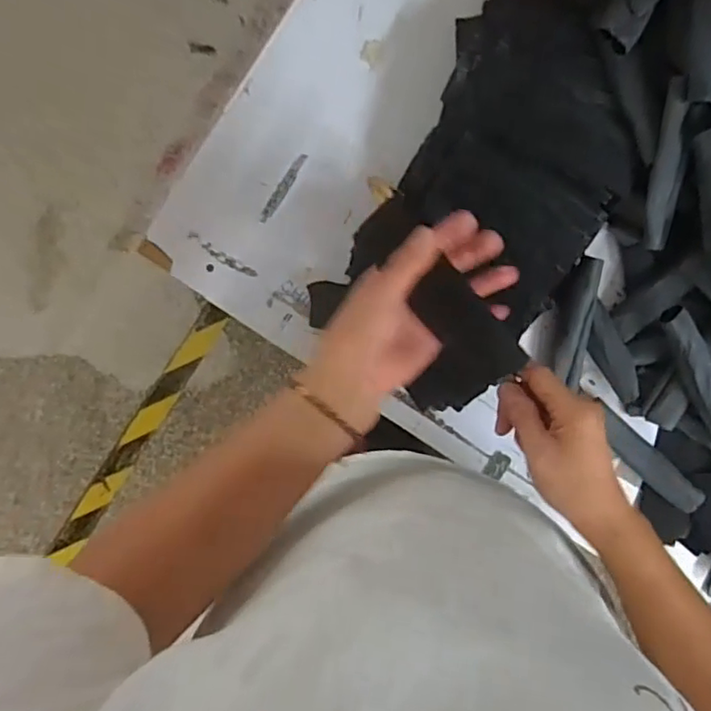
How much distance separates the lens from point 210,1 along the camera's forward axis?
143.8cm

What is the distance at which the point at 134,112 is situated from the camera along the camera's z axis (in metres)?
1.57

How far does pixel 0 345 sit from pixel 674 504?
149.4 cm

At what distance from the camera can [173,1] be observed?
152.7 centimetres

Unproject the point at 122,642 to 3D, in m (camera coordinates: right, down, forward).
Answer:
(-0.103, 0.130, 0.288)

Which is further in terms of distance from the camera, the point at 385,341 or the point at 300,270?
the point at 300,270

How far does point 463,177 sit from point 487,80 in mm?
86

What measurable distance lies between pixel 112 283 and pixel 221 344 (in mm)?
283

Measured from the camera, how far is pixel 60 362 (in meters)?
1.47

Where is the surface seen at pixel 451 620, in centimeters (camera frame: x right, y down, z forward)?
(4.1, 11.0, 24.5)

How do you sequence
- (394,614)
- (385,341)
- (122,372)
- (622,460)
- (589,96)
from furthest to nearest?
1. (122,372)
2. (622,460)
3. (589,96)
4. (385,341)
5. (394,614)

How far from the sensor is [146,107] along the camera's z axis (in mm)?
1576

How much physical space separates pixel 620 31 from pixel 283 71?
1.061 ft

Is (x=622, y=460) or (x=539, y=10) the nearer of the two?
(x=539, y=10)

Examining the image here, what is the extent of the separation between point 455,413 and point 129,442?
1.06 m

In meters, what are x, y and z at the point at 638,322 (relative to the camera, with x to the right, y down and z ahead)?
(0.300, -0.034, 0.604)

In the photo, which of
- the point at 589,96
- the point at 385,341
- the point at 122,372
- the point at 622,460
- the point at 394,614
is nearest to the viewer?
the point at 394,614

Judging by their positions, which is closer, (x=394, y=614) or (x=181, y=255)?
(x=394, y=614)

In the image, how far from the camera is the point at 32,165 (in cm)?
158.2

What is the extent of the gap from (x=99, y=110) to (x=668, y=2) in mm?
1408

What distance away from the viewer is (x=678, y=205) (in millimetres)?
550

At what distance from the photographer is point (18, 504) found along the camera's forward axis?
151.5 centimetres

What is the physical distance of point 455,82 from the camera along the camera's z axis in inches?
21.67
